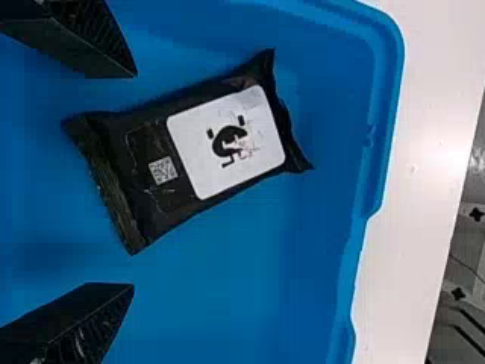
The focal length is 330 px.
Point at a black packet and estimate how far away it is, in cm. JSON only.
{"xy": [167, 150], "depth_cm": 20.0}
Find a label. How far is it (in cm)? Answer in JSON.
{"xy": [223, 132], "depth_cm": 20.9}
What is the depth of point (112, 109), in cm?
20.7
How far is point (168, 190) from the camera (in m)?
0.206
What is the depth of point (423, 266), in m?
0.351
